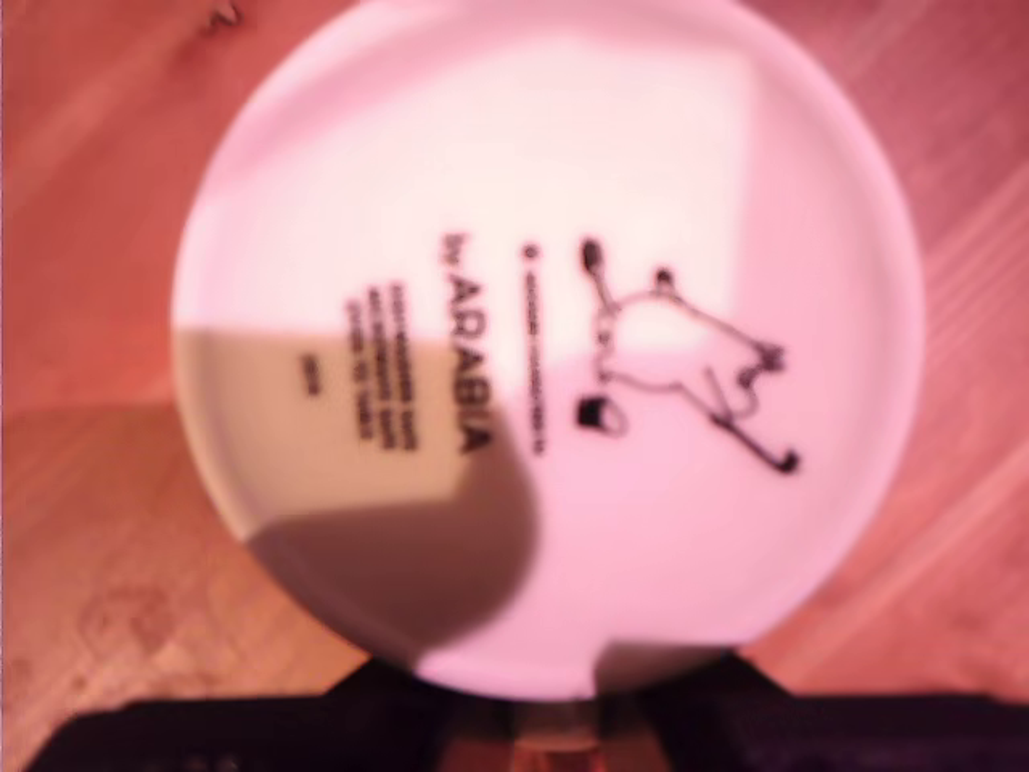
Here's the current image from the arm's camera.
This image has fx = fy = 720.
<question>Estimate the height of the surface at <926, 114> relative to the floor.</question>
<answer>0.0 inches</answer>
